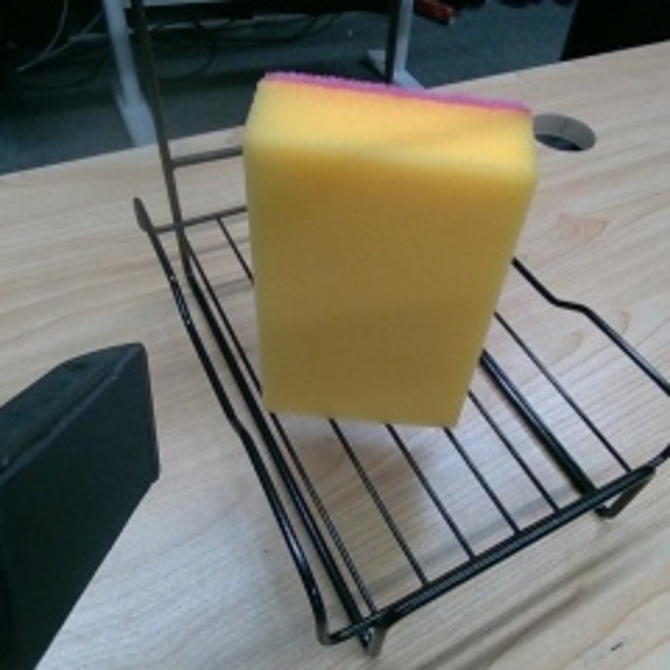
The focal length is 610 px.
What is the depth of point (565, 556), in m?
0.228
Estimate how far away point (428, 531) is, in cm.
23.0
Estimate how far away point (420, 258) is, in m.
0.157
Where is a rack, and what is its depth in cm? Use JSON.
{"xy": [408, 506], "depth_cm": 23.6}
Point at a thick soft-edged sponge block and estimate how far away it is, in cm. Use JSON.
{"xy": [389, 171], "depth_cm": 14.0}
